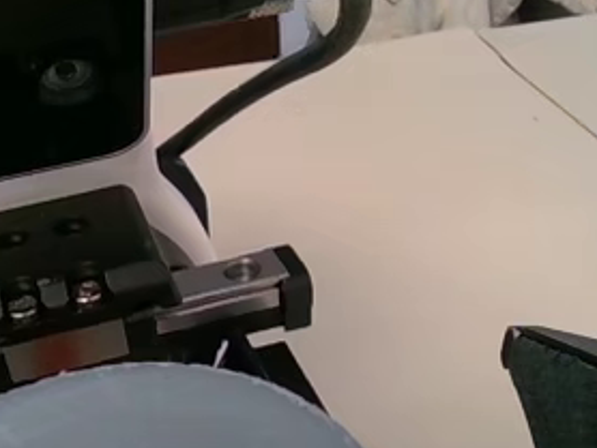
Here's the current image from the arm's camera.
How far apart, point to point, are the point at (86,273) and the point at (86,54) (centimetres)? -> Close to 3.4 cm.
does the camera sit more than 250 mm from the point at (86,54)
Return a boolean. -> false
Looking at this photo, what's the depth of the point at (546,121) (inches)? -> Depth: 21.8 in.
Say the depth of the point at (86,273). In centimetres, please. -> Depth: 13.2 cm.
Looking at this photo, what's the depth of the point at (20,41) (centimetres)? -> Maybe 11.2 cm.
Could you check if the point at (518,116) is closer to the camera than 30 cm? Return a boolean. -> false
